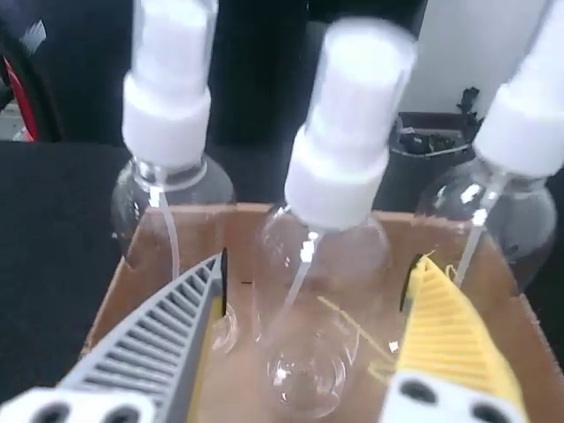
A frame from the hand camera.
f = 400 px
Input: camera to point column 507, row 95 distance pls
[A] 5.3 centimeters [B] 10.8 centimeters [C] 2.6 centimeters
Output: B
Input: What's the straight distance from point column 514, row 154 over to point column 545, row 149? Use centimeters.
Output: 0.7 centimeters
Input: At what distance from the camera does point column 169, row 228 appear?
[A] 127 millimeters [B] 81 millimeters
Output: A
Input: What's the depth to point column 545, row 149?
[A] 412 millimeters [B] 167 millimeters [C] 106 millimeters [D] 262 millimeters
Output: C
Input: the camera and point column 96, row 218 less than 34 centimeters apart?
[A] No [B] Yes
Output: B
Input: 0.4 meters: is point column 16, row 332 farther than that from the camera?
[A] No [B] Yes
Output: A
